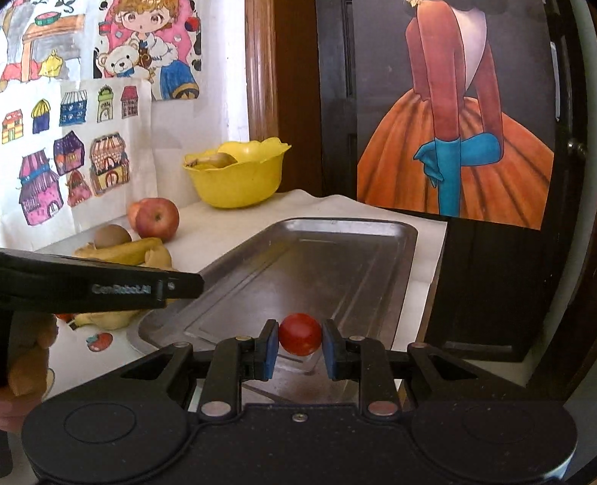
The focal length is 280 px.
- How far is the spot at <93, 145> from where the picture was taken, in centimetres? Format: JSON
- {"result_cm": 37.7}
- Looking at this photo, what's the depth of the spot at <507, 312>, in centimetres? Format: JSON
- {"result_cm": 77.9}
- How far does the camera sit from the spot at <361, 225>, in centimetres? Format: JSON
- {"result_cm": 38.4}
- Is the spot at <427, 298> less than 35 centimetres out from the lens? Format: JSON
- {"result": true}
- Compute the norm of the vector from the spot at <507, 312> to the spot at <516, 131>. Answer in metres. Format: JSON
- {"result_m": 0.602}
